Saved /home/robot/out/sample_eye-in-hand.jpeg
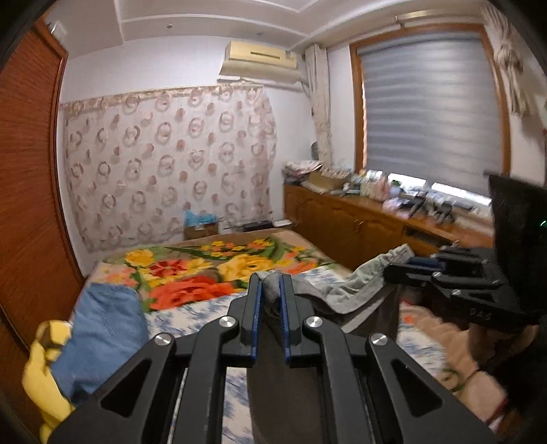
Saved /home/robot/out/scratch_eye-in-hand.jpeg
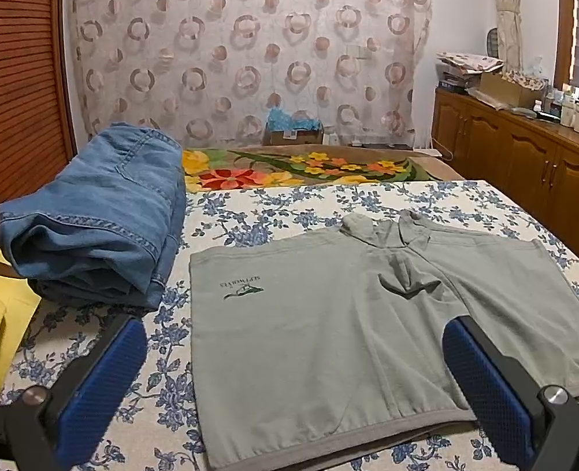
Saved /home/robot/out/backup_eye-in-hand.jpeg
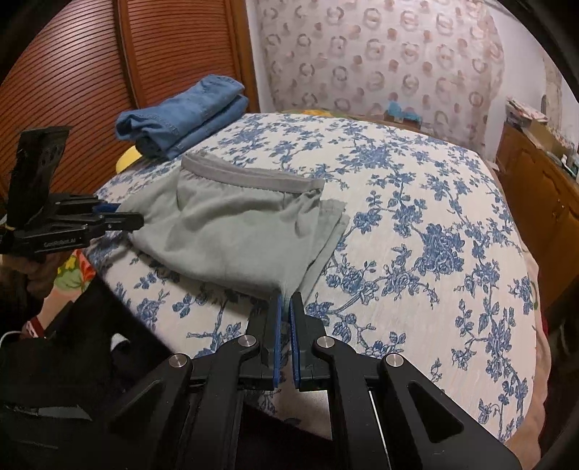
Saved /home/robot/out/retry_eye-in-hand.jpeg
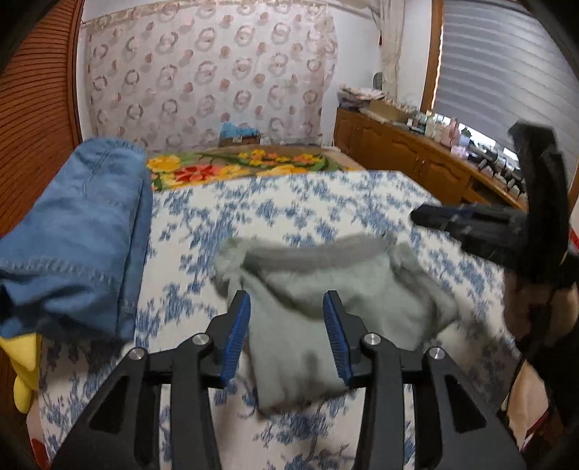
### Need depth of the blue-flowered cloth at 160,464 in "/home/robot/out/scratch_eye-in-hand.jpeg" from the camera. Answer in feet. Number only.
0.6

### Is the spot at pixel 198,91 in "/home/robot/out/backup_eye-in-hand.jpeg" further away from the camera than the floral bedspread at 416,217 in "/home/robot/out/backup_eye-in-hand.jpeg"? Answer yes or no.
Yes

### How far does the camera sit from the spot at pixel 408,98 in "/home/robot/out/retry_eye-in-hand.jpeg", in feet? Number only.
5.0

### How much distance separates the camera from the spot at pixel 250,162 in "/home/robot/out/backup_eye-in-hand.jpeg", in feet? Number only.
1.0

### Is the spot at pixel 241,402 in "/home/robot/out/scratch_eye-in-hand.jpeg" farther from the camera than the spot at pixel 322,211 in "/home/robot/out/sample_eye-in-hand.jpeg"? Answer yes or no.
No

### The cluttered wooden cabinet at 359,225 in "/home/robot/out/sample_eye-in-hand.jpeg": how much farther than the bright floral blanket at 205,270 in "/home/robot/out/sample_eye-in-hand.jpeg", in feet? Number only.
1.4

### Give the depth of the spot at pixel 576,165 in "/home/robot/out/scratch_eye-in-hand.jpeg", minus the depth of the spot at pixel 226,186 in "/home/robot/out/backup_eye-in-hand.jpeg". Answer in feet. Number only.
2.9

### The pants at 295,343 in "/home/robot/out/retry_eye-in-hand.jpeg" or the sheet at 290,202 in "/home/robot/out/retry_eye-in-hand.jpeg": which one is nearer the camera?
pants

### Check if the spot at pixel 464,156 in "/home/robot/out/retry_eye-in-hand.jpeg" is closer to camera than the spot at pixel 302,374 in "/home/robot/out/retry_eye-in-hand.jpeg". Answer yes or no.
No

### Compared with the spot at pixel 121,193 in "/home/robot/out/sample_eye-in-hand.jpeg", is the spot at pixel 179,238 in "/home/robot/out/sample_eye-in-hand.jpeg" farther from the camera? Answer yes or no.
Yes

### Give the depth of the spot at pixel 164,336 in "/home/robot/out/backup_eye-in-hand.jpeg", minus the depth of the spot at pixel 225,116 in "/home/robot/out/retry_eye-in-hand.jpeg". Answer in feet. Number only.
-5.0

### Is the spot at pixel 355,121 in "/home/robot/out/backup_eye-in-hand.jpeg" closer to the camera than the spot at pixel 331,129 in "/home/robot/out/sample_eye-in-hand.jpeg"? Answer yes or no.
Yes

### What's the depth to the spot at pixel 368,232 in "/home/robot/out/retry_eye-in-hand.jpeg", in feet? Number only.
0.9

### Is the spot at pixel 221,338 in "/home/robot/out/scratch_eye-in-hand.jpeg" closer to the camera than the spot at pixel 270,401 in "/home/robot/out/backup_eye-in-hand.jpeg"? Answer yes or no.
No

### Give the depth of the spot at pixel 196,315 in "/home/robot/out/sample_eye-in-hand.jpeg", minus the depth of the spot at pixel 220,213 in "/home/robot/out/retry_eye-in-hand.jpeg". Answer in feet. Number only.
0.5

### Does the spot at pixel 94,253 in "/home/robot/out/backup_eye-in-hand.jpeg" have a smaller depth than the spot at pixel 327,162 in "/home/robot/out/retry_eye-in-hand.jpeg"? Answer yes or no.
Yes

